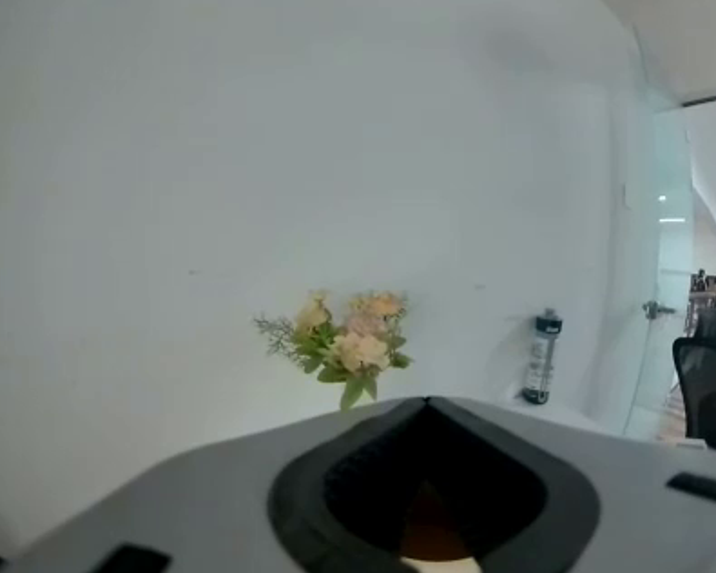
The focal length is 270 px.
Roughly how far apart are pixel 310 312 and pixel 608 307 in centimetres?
100.2

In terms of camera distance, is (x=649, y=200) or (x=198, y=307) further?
(x=649, y=200)

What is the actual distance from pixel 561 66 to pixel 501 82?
1.055 feet

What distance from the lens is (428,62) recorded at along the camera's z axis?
0.462 meters

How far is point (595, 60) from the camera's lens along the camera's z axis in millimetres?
569

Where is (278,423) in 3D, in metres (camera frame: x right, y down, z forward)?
(-0.156, 0.256, 0.500)

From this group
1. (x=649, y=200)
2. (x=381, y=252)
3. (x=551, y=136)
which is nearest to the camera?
(x=381, y=252)

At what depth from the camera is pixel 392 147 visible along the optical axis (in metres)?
0.476

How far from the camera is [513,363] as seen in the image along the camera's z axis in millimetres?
625

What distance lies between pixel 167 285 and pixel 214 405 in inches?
8.61

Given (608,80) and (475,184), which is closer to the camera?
(475,184)

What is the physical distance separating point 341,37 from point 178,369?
0.670 m

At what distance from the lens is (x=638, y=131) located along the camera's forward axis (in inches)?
26.58

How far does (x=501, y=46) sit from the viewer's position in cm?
48.8

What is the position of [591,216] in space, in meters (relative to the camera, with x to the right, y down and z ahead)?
(0.718, -0.214, 0.637)

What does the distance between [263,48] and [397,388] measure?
705 mm

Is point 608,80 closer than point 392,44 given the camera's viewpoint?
No

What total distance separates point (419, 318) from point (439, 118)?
418 millimetres

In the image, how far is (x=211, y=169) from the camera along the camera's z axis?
1.366 ft

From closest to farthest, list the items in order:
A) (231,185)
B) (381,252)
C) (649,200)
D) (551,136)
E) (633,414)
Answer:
(231,185) < (381,252) < (551,136) < (649,200) < (633,414)

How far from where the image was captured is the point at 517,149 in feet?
1.772

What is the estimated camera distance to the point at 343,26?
0.415 meters

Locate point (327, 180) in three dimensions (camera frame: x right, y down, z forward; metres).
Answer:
(-0.058, -0.182, 0.461)
